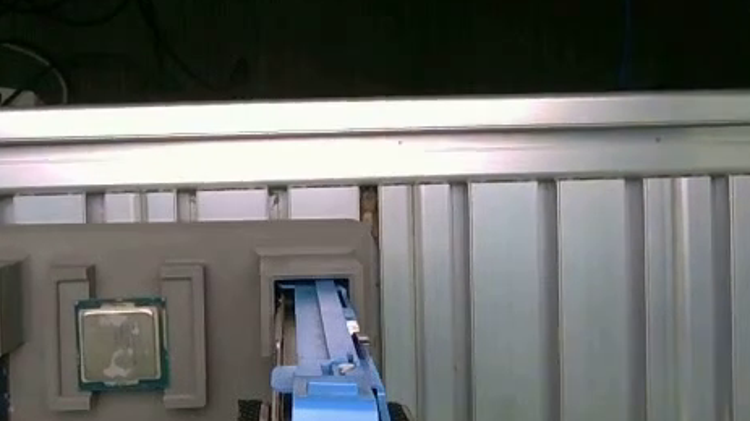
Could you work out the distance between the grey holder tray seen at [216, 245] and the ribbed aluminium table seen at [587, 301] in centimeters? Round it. 17 centimeters.
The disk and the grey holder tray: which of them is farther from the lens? The grey holder tray.
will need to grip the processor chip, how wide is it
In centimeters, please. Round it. 4 centimeters.
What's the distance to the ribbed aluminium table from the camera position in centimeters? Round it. 29 centimeters.
